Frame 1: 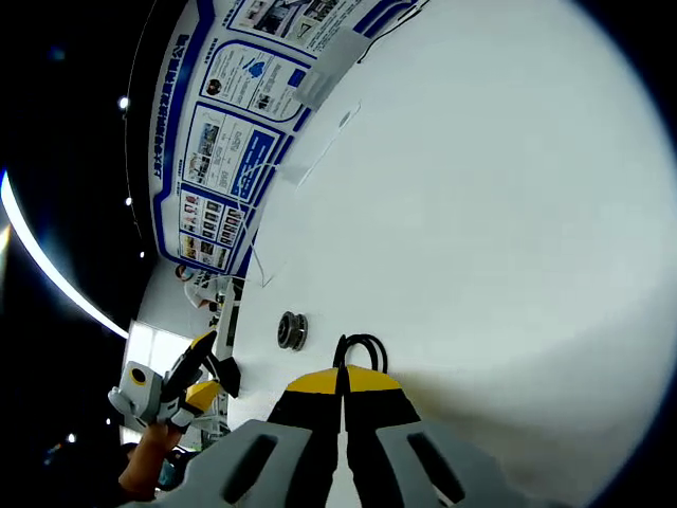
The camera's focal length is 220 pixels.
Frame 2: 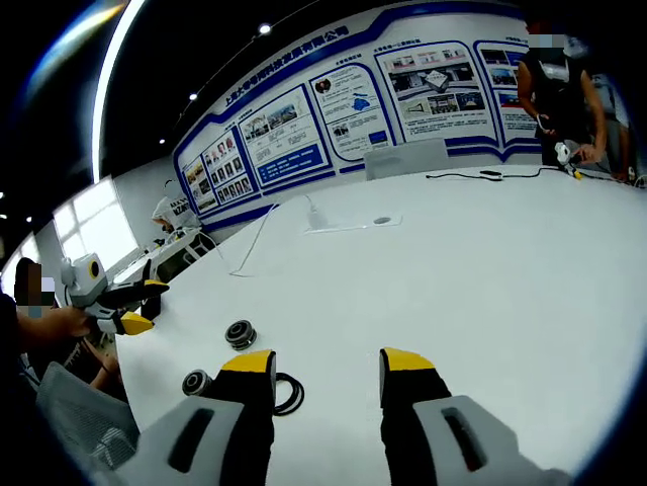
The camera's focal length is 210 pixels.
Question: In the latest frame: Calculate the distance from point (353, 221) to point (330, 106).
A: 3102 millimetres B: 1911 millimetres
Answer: B

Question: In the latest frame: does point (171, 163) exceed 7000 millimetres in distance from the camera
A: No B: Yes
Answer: A

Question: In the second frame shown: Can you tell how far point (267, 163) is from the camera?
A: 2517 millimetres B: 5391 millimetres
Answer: A

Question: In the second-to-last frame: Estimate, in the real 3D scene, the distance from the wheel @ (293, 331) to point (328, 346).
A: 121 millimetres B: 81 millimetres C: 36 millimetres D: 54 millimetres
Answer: D

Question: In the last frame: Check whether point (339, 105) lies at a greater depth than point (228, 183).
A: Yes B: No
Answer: B

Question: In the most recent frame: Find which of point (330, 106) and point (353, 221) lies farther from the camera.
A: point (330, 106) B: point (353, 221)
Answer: A

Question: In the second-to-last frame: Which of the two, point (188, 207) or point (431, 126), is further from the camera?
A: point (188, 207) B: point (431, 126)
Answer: A

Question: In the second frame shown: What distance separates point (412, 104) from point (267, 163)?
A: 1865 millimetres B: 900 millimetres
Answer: A

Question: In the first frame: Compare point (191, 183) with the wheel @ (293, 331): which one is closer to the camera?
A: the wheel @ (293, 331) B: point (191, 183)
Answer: A

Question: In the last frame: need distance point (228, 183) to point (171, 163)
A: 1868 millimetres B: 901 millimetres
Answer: A

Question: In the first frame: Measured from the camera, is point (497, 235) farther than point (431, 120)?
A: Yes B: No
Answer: B

